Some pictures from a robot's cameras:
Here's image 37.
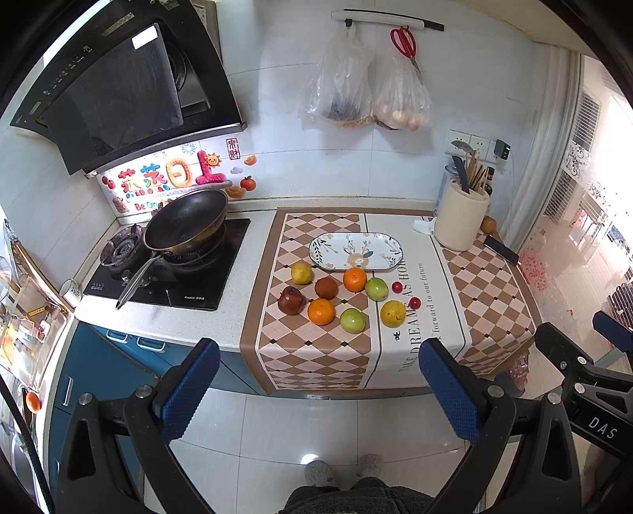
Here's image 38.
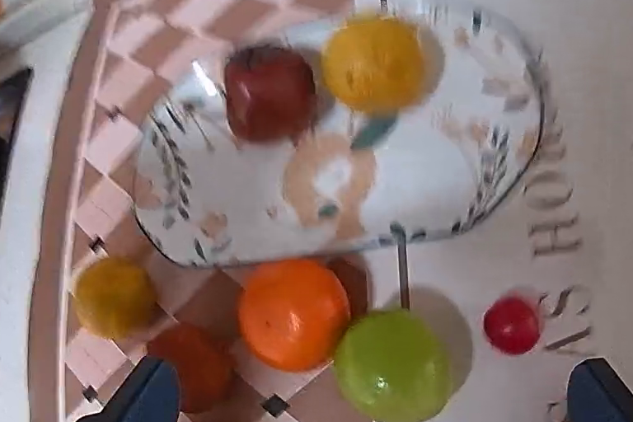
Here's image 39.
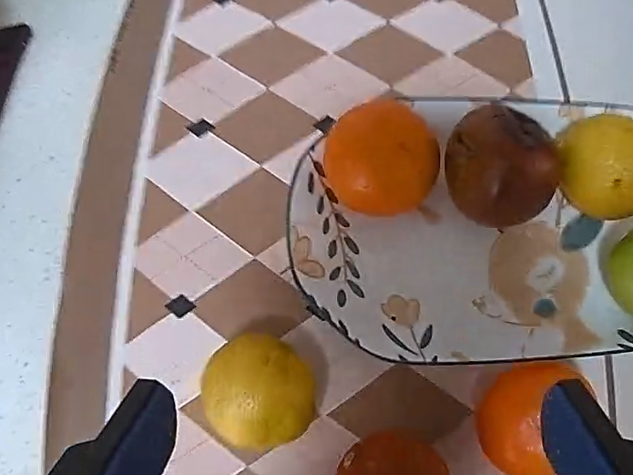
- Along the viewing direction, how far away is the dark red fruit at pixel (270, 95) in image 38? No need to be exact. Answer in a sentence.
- By my estimate, the dark red fruit at pixel (270, 95) in image 38 is 278 millimeters from the camera.
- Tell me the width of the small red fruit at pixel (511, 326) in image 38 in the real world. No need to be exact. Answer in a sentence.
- Side to side, the width of the small red fruit at pixel (511, 326) in image 38 is about 29 millimeters.
